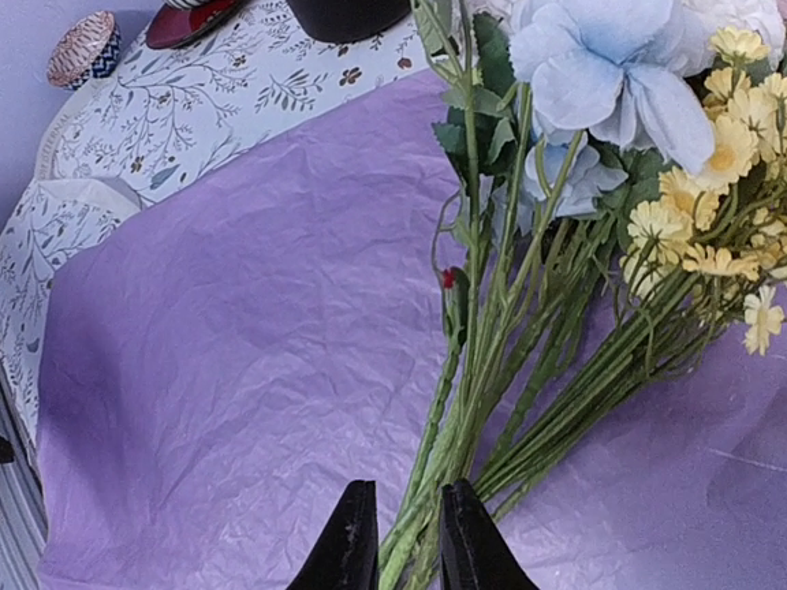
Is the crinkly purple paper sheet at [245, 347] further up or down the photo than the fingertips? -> Up
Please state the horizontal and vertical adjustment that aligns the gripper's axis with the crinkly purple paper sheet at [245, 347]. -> Left by 85 mm, down by 59 mm
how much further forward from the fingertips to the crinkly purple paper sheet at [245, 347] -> 136 mm
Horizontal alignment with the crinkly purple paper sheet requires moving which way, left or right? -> Left
